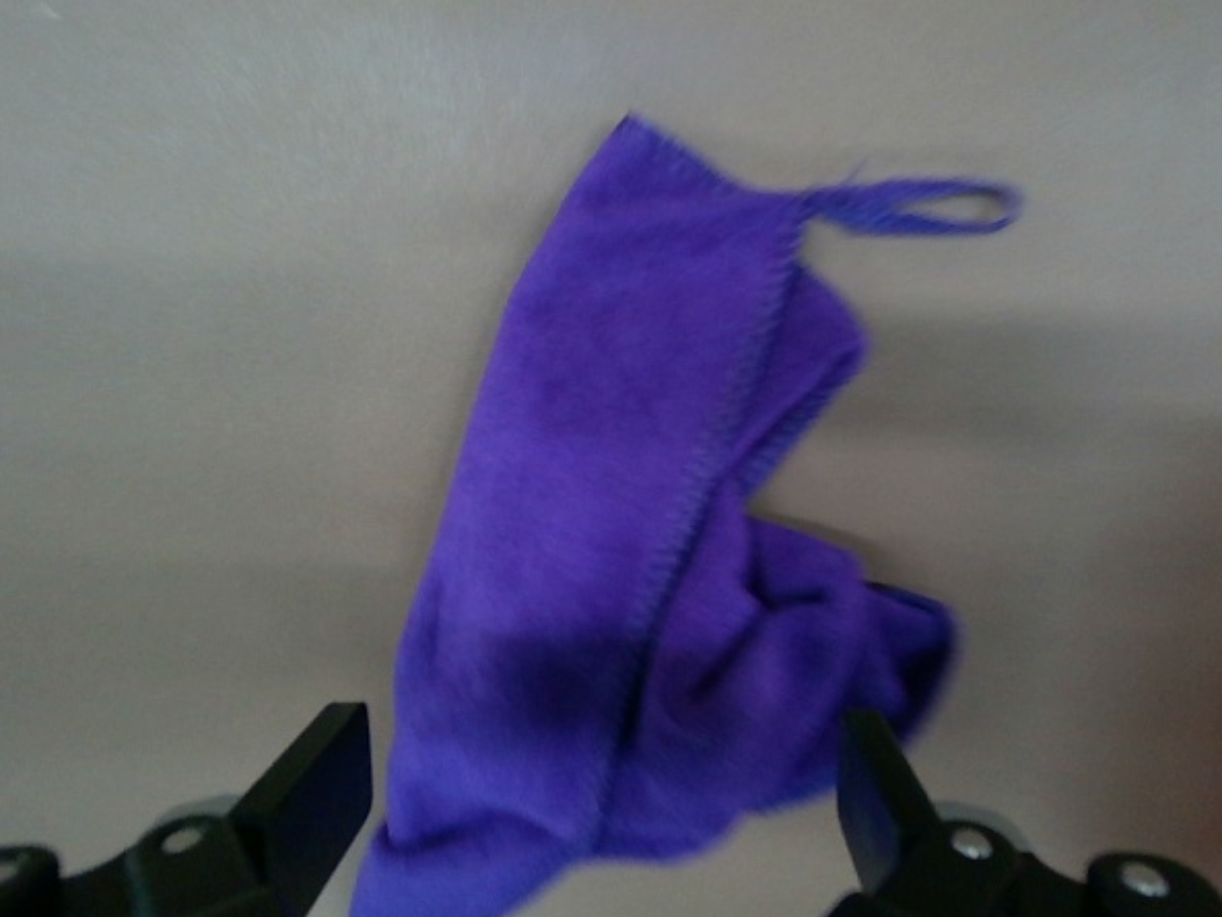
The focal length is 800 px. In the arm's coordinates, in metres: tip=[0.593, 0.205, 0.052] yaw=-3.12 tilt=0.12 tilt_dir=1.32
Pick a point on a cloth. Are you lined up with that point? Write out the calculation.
Cloth: pixel (633, 658)
Going straight down, the gripper lands at: (619, 670)
Error right in the picture: about 0.003 m
Error up in the picture: about 0.004 m
Picture right, in the arm's axes = (cos(yaw), sin(yaw)) = (cos(-3.12), sin(-3.12)) = (-1.000, -0.022)
Picture up, in the arm's axes = (-sin(yaw), cos(yaw)) = (0.022, -1.000)
Move = error right * picture right + error up * picture up = 0.003 * (-1.000, -0.022) + 0.004 * (0.022, -1.000) = (-0.003, -0.004) m
Target = tip + move = (0.593, 0.205) + (-0.003, -0.004) = (0.590, 0.201) m
Length of the move = sqrt((-0.003)^2 + (-0.004)^2) = 0.005 m
Lined up (within 0.02 m)? 0.005 < 0.02, so yes
